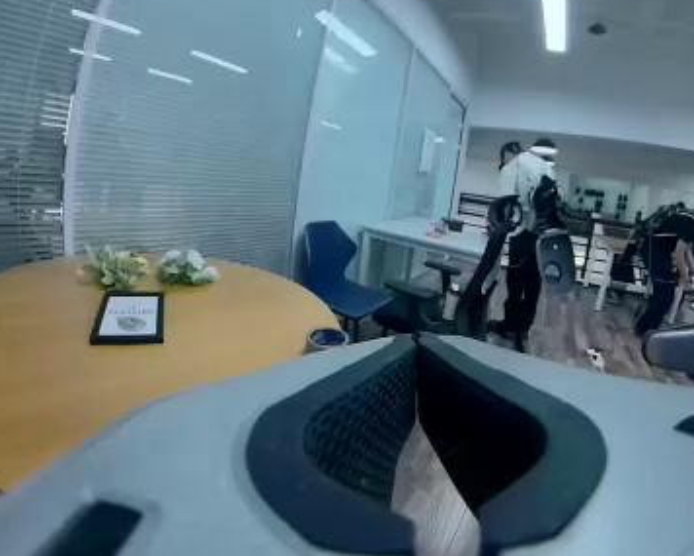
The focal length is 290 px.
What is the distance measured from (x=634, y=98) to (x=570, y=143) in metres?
1.117

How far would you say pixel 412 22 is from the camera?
6.117 ft

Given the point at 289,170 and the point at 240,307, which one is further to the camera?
the point at 289,170

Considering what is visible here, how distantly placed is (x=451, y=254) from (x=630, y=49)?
12.932 ft

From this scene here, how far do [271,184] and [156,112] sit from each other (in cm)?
65.9

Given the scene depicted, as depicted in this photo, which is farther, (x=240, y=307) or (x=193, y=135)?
(x=193, y=135)

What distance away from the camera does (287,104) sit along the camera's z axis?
134.9cm

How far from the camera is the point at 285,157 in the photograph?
1.477m

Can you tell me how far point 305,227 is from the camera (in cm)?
176.0

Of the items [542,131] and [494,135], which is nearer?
[542,131]

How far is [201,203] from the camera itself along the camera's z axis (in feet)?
4.031

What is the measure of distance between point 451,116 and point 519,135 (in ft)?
4.594

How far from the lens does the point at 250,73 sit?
1126mm

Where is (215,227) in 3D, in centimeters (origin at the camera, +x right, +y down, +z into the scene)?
(-60.4, -20.7, 132.1)

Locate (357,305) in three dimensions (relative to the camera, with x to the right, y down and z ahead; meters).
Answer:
(0.059, 0.156, 1.717)

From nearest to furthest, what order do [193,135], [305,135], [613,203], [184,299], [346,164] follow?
[184,299] → [193,135] → [305,135] → [346,164] → [613,203]

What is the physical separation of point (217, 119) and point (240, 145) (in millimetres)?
163

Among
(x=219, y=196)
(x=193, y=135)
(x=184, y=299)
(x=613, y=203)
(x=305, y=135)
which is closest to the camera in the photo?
(x=184, y=299)

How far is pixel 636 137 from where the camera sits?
2.334 metres

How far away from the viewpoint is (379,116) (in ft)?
6.499

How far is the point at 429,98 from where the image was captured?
8.294 feet

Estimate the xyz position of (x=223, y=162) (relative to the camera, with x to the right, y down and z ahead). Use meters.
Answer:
(-0.569, -0.481, 1.228)

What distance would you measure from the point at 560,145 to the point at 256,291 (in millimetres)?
4380
